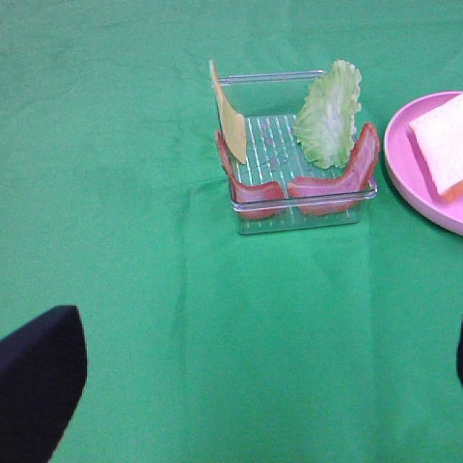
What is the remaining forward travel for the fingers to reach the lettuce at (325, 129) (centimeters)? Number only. 39.1
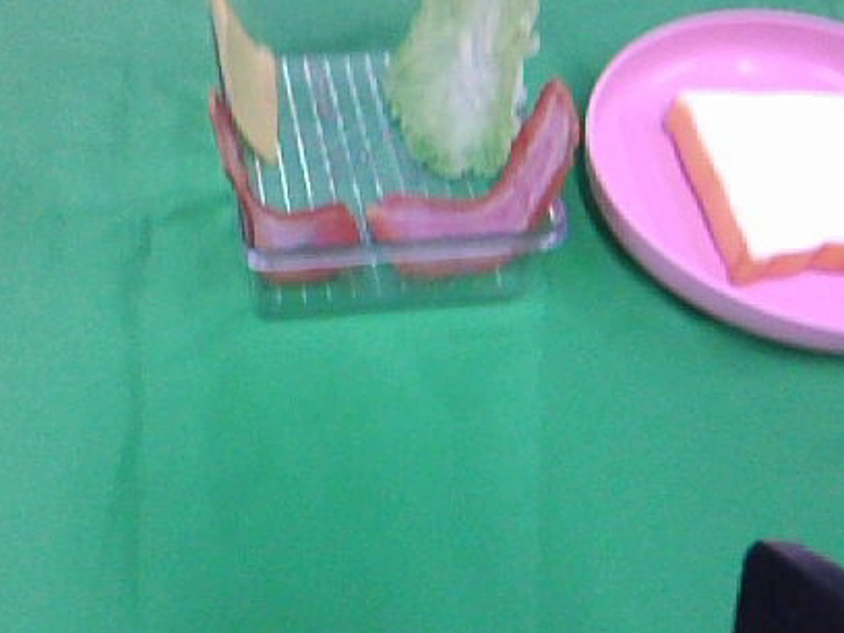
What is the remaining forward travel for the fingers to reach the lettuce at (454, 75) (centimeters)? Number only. 38.2
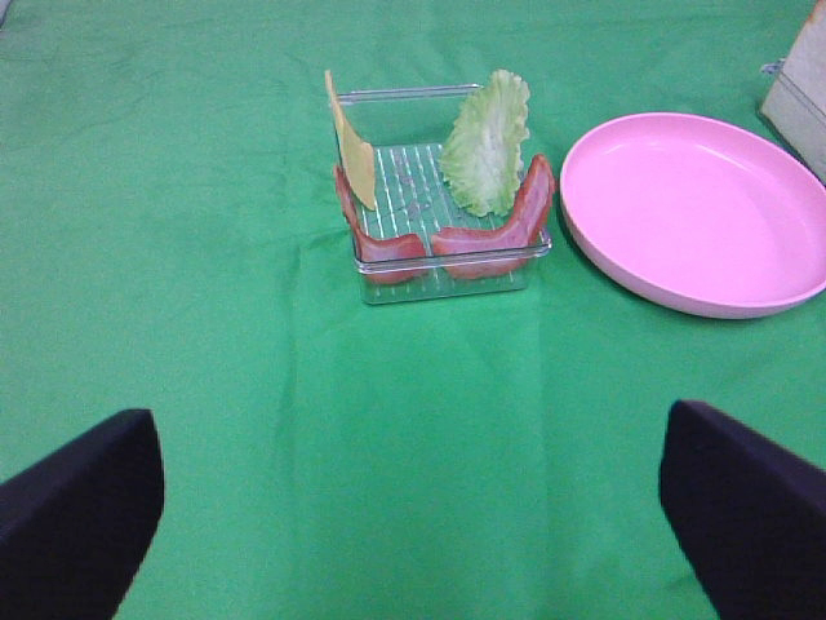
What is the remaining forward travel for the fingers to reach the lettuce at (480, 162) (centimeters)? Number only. 39.2
